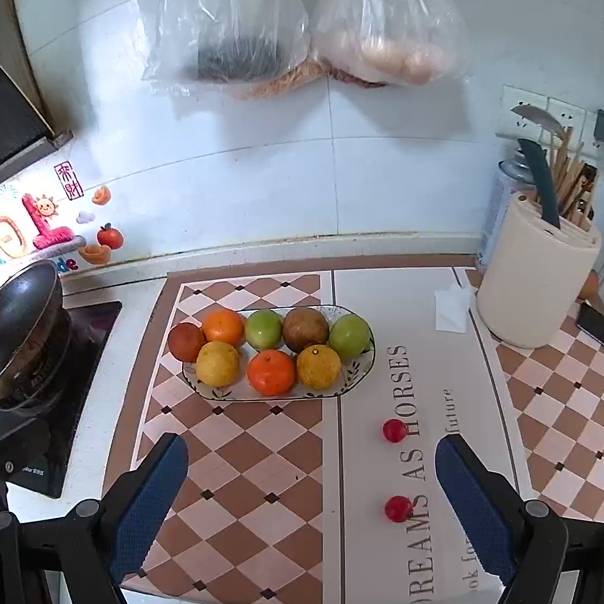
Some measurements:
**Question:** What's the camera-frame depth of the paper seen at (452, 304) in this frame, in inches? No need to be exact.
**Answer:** About 20 in from the camera.

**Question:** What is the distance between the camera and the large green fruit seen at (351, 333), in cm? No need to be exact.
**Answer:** About 44 cm.

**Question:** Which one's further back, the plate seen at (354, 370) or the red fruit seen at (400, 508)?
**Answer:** The plate is further.

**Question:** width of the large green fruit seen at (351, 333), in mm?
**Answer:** roughly 56 mm

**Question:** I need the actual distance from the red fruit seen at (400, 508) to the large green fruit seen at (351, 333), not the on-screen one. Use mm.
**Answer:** Around 226 mm.

